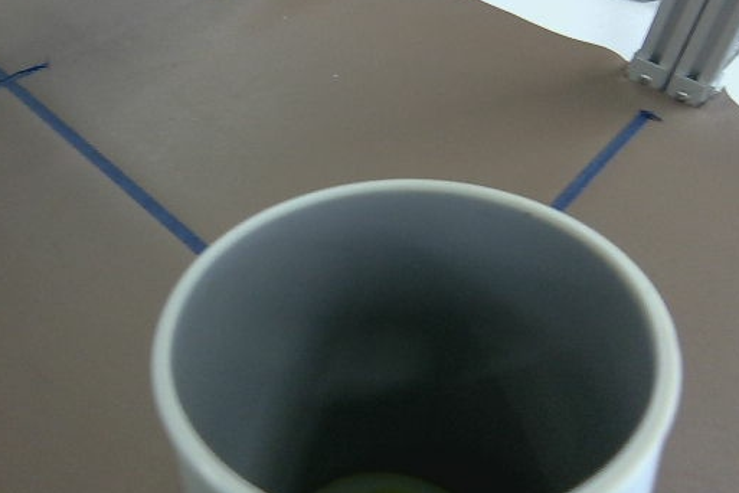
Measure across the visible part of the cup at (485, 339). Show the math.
Real span: about 11.3 cm
Endpoints: (154, 339), (676, 339)
Span in pixels = 676 - 154 = 522 px
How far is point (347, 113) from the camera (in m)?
0.533
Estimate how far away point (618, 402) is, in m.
0.154
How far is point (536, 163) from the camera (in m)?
0.497
